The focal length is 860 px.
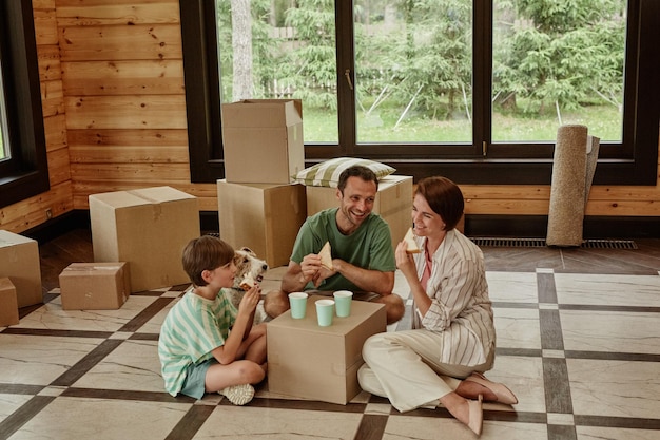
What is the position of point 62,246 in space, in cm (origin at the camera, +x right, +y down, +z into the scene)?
(-172, 17, 555)

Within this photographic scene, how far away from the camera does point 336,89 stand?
5637 mm

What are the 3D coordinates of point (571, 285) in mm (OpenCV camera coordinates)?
(1235, 334, 4410)

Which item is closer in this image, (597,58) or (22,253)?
(22,253)

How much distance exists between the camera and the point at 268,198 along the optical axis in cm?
484

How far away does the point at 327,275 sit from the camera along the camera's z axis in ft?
11.7

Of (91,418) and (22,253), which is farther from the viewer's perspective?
(22,253)

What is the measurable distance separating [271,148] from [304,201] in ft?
1.24

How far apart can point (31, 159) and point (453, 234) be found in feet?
11.4

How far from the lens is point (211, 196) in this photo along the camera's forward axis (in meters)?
5.86

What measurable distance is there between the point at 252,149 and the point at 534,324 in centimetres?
194

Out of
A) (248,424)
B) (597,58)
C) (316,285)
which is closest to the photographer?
(248,424)

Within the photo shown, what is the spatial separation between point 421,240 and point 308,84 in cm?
275

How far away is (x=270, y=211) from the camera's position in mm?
4855

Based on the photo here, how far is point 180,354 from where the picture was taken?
3.12 m

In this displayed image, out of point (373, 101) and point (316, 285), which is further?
point (373, 101)

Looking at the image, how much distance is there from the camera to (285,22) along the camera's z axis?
5652 mm

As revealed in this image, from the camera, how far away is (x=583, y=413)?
2.95 meters

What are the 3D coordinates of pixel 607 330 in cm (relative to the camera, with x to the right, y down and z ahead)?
(120, 48, 374)

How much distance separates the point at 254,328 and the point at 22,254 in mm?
1532

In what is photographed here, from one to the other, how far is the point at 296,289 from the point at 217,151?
2551mm

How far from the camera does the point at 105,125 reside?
591 cm

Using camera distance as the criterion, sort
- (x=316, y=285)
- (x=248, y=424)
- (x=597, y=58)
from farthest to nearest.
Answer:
(x=597, y=58), (x=316, y=285), (x=248, y=424)
